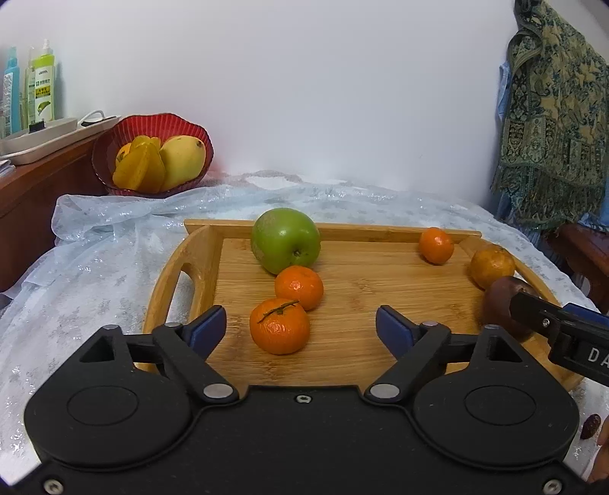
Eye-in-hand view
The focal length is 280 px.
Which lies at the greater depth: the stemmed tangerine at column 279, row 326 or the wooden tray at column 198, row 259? the wooden tray
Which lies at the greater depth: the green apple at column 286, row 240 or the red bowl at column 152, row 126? the red bowl
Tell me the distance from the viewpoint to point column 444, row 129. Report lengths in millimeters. 588 mm
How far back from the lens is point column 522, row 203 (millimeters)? 508 mm
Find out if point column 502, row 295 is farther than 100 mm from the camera yes
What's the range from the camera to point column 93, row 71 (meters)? 0.427 m
